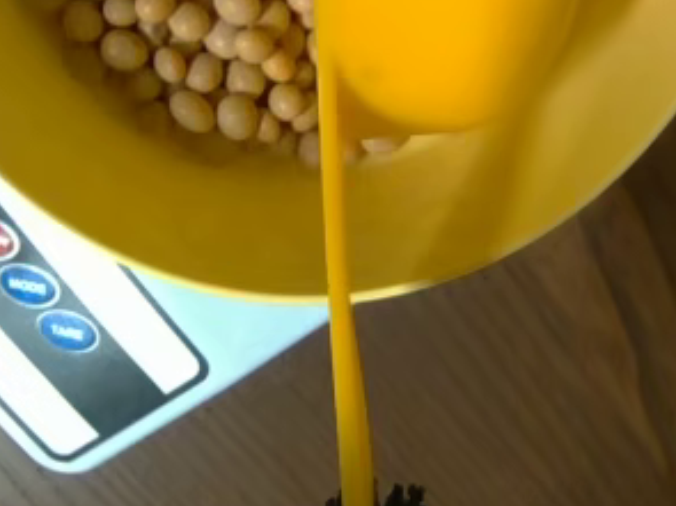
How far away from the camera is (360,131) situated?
11.8 cm

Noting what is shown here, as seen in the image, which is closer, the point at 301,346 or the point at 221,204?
the point at 221,204

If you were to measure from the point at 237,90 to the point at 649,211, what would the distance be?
0.11 metres

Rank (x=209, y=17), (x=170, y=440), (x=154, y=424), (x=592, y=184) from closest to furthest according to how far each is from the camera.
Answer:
1. (x=592, y=184)
2. (x=209, y=17)
3. (x=154, y=424)
4. (x=170, y=440)

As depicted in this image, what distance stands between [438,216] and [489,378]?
97mm

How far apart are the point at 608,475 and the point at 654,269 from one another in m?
0.06

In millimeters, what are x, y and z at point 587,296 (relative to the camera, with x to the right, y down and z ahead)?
(67, 12, 197)

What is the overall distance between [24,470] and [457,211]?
0.532ft

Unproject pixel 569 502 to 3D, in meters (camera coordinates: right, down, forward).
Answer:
(0.069, 0.074, 0.215)

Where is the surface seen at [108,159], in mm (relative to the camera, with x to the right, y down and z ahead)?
(-37, -15, 123)

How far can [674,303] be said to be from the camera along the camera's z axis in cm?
19.7

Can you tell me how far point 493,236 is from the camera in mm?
109

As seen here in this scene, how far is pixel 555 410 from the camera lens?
207 millimetres

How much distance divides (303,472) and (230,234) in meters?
0.11

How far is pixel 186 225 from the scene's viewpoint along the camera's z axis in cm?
12.0

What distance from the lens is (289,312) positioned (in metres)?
0.17

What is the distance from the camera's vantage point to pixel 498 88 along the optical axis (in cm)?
11.6

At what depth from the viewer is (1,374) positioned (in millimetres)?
187

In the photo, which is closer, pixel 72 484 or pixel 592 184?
pixel 592 184

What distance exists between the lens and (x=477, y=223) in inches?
4.48

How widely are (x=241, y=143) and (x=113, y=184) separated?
0.089ft

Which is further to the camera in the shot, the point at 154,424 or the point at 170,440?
the point at 170,440

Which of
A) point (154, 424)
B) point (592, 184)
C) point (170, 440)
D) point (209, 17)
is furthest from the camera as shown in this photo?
point (170, 440)
